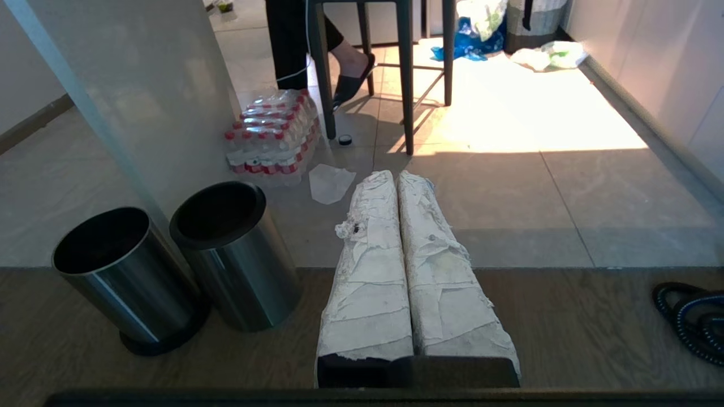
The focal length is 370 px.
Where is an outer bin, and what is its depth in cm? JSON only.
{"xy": [113, 277], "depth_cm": 72.8}
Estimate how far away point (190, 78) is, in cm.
111.3
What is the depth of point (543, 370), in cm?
78.4
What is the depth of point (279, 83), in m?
1.60
